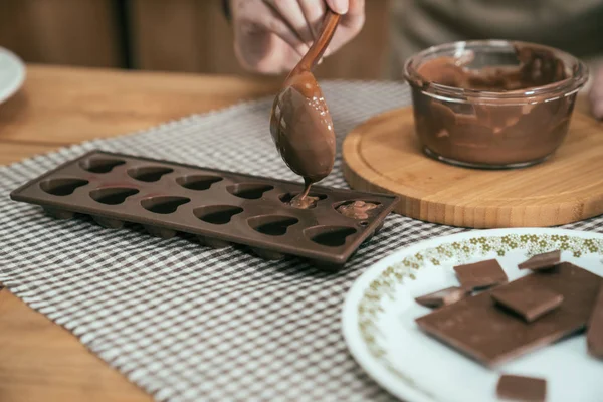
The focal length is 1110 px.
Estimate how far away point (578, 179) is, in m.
0.689
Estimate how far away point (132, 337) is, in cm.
55.5
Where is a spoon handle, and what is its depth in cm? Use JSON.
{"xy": [319, 43], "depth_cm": 64.4}
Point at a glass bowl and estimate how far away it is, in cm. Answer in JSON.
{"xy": [490, 109], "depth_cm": 67.8}
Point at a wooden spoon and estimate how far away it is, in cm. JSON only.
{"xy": [305, 119], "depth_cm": 62.1}
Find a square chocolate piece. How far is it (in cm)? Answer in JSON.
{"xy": [527, 299], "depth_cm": 53.7}
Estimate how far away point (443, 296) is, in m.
0.558
